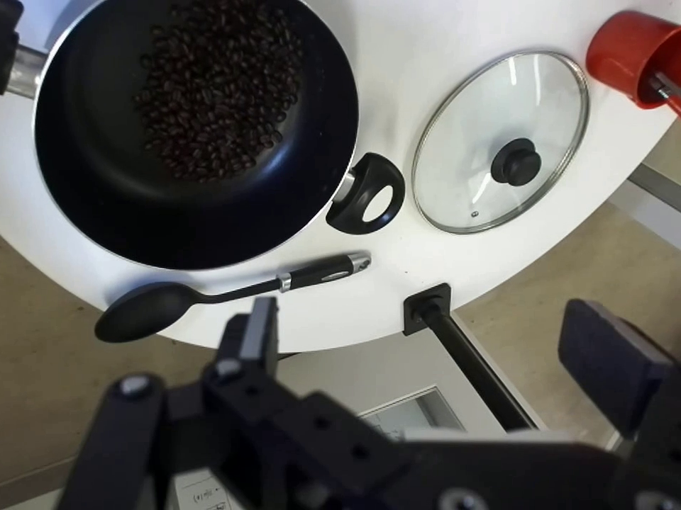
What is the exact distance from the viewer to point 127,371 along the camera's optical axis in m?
1.790

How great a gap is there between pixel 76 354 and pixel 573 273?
2036mm

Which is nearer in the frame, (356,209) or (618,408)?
(618,408)

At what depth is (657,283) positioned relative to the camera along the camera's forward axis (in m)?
2.788

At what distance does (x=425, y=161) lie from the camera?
63.8 centimetres

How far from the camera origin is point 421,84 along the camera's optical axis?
0.562m

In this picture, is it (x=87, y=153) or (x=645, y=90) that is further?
(x=645, y=90)

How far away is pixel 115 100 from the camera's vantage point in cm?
44.6

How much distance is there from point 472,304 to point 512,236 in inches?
56.02

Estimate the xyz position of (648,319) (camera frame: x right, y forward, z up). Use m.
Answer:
(1.754, 3.044, -0.370)

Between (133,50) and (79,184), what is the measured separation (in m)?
0.121

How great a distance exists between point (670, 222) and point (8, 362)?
178.8 cm

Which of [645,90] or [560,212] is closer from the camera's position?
[645,90]

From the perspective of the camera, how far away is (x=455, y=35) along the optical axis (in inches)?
21.26

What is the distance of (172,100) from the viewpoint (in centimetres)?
46.0

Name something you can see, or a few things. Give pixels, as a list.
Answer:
- glass lid (476,134)

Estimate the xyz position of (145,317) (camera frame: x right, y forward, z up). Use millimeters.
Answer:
(-223, 586, -72)

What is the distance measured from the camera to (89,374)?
172.5 cm
